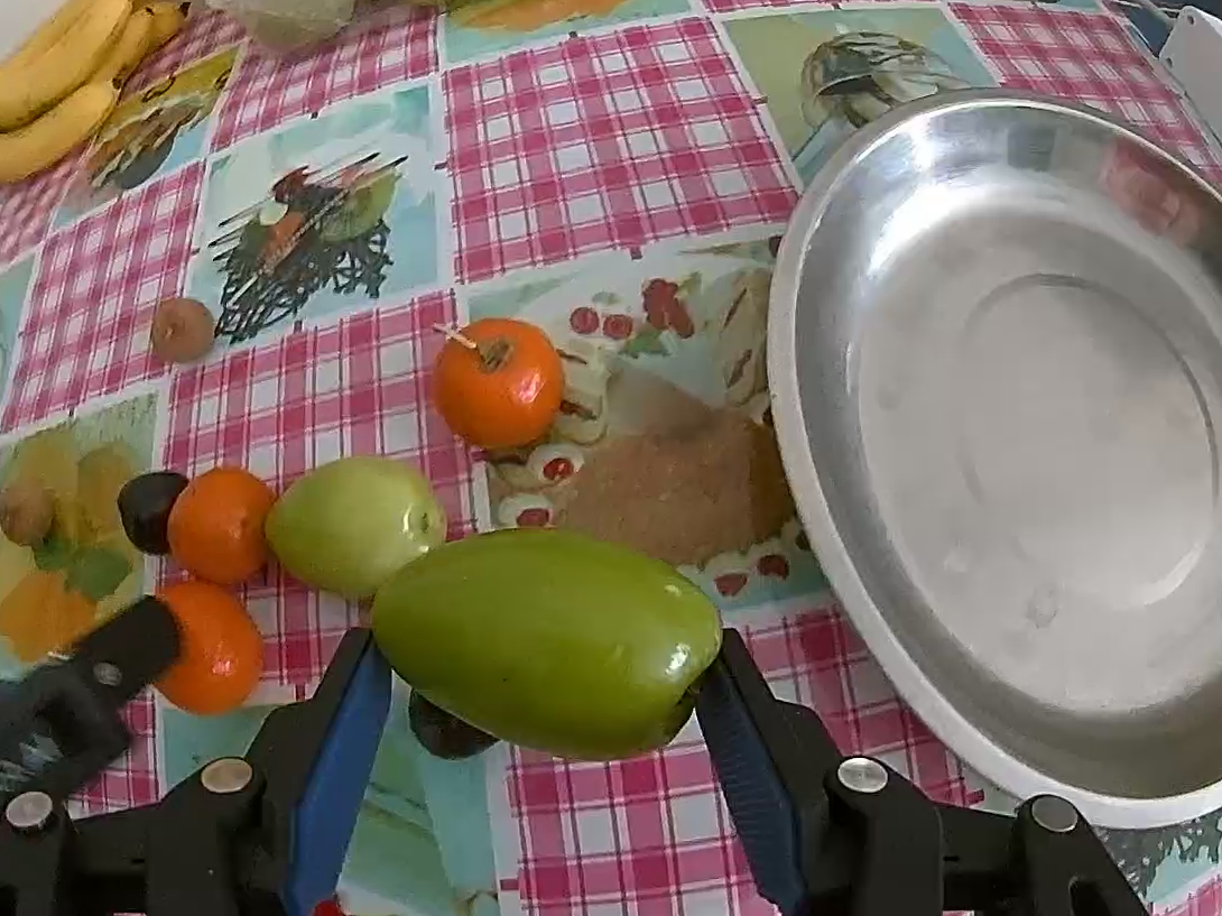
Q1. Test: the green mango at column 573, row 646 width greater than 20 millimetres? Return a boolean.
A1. true

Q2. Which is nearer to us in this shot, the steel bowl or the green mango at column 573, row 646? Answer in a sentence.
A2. Depth-wise, of the steel bowl and the green mango at column 573, row 646, the nearer is the green mango.

